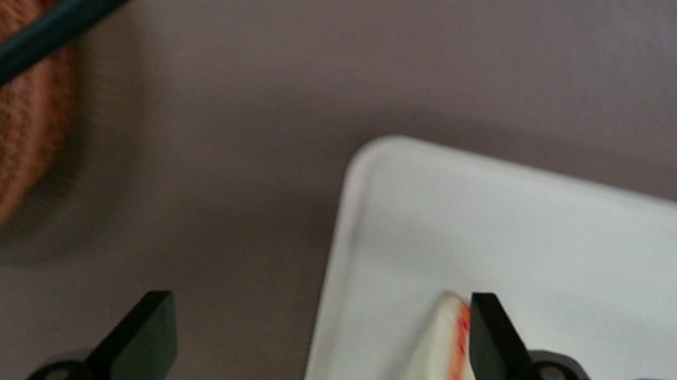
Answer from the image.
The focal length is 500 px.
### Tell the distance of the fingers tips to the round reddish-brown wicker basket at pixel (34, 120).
10.0 inches

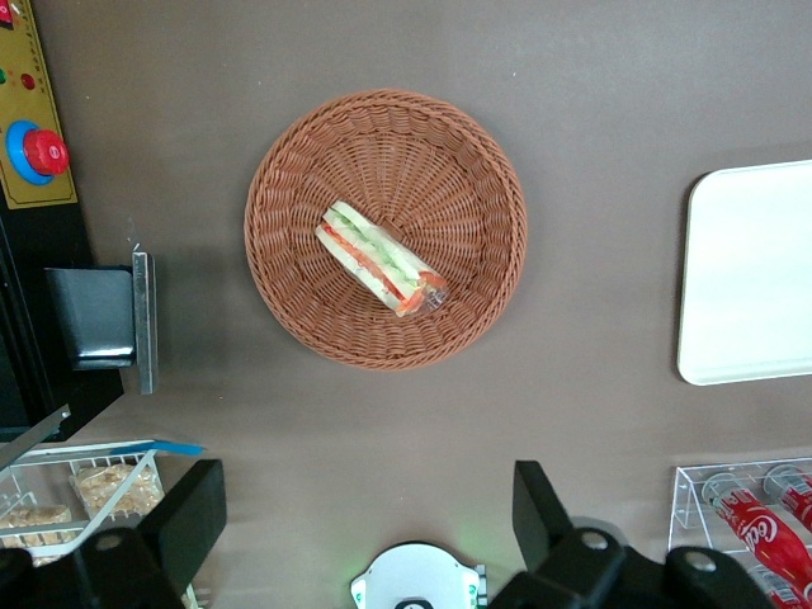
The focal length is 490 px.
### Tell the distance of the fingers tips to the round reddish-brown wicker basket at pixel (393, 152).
16.7 inches

